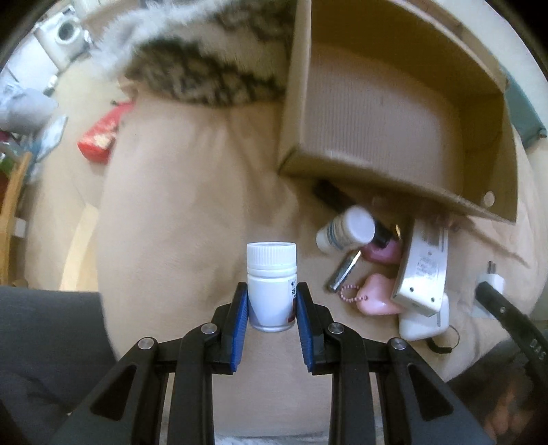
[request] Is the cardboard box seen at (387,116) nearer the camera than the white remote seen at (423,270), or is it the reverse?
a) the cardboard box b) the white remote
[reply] b
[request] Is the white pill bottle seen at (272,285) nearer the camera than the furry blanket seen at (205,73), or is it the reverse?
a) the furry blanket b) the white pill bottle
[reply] b
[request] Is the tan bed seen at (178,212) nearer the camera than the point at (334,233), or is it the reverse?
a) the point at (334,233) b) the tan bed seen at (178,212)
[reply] a
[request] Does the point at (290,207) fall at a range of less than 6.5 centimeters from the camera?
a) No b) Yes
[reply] a
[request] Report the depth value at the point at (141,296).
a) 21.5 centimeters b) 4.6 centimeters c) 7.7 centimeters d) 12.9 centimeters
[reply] d
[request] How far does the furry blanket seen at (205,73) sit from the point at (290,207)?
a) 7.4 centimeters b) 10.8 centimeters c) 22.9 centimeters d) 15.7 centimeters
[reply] d
